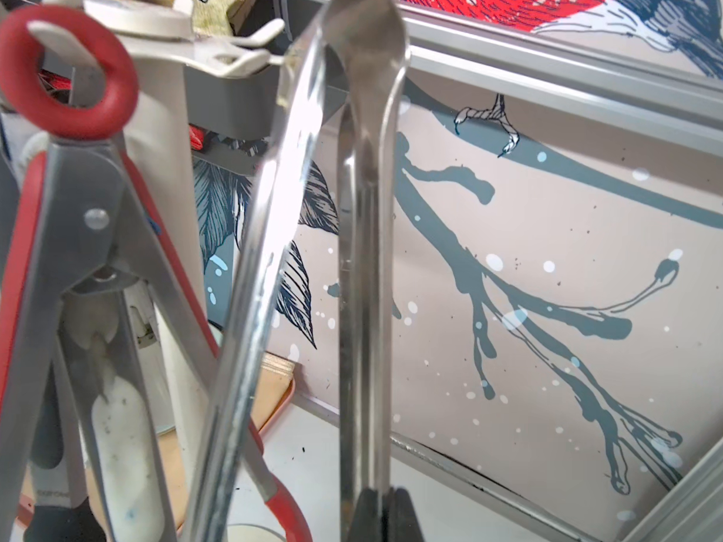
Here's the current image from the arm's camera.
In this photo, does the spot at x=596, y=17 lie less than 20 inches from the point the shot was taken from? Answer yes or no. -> yes
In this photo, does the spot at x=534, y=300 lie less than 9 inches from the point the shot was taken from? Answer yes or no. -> no
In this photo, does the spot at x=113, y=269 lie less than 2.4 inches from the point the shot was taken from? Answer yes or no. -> no
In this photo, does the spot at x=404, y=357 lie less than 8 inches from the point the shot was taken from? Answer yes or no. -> no
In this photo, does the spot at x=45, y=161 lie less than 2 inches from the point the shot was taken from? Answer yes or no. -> no
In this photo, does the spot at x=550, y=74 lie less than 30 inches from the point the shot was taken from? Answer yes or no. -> yes
